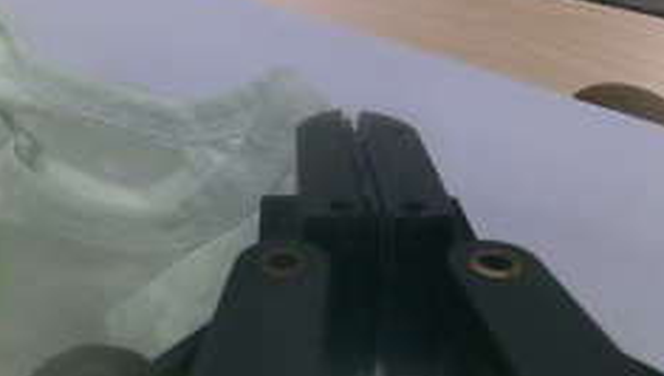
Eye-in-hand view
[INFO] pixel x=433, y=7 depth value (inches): 13
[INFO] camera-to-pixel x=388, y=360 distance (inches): 3
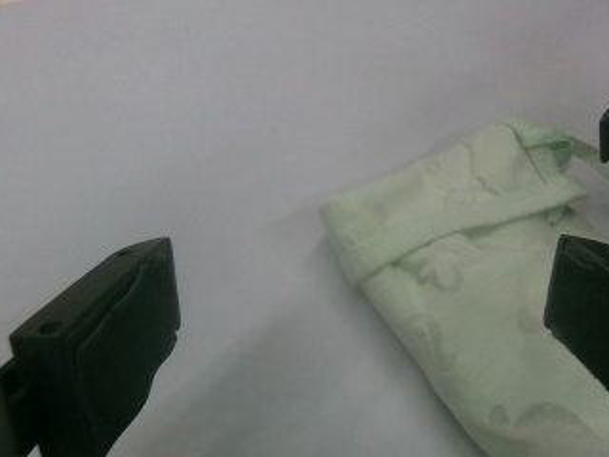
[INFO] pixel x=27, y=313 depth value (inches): 5
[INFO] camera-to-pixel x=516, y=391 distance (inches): 5
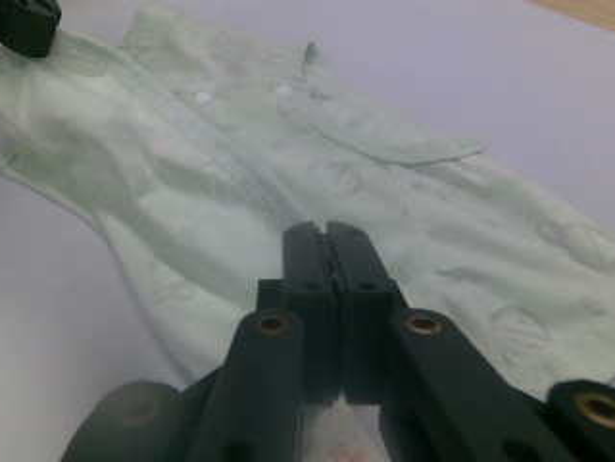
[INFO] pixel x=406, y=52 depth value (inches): 10
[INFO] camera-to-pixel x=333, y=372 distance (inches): 3
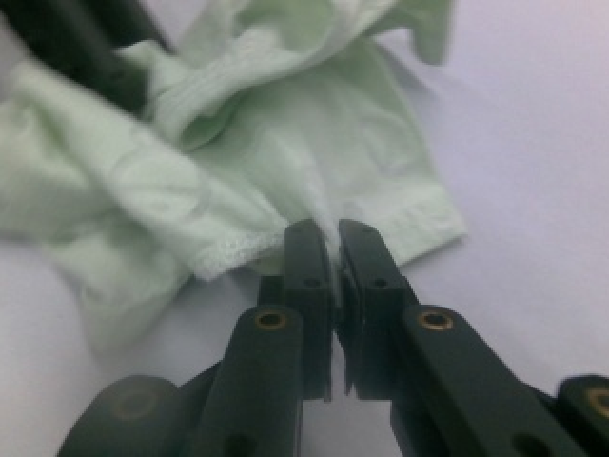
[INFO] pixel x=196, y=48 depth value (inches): 5
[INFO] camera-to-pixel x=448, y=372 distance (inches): 2
